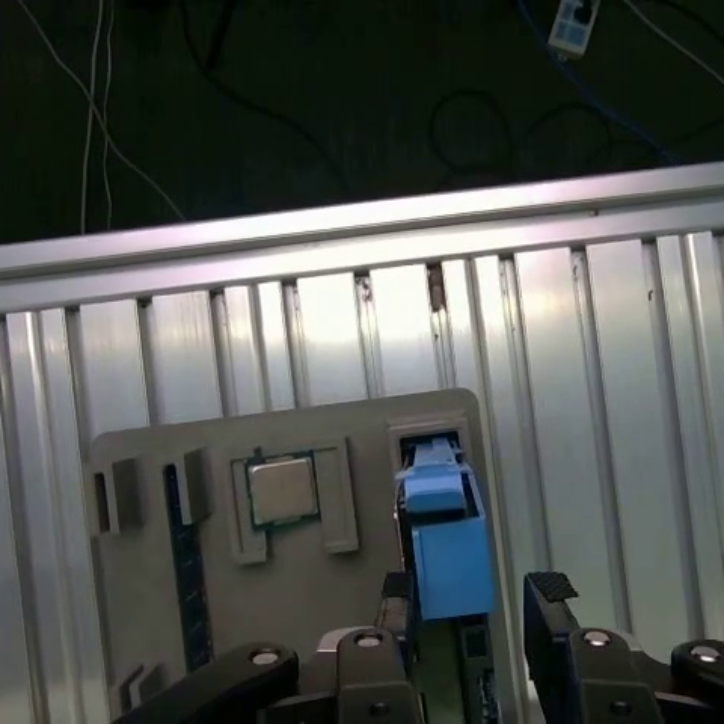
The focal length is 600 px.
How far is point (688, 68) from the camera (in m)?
1.190
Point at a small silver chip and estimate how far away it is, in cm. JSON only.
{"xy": [281, 483], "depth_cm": 30.8}
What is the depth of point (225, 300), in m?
0.328
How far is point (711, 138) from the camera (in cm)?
119.0
